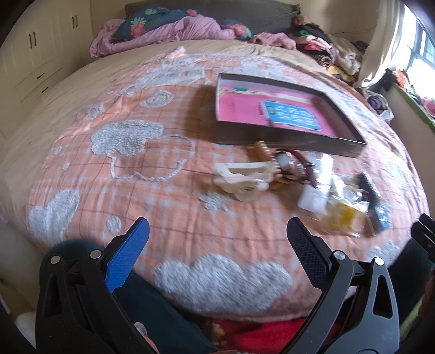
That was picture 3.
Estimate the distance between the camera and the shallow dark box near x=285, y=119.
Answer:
29.8 cm.
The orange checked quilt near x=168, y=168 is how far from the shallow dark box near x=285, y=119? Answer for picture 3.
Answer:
23.7 cm.
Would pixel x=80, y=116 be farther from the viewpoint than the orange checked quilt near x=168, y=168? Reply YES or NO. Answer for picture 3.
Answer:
YES.
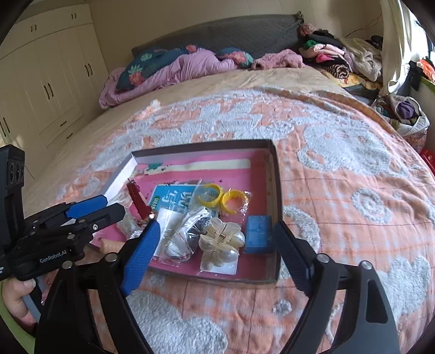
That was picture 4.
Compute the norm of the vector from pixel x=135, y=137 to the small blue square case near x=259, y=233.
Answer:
50.5 cm.
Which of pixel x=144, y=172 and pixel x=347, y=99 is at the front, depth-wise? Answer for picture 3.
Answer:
Pixel x=144, y=172.
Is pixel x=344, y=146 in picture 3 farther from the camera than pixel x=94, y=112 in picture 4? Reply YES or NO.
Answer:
NO.
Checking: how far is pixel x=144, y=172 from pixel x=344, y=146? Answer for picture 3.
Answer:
33.3 cm.
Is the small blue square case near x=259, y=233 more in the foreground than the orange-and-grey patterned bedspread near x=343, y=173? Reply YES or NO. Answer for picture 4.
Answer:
YES.
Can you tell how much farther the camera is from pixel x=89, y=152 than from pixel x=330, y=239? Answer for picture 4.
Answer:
40.3 cm.
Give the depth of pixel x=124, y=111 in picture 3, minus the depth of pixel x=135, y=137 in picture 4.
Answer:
-20.2 cm.
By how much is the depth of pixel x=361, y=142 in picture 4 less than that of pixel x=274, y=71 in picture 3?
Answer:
26.7 cm.
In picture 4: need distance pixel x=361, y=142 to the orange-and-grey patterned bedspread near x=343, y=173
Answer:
13.8 cm.
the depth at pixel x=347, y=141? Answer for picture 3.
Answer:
22.4 cm.
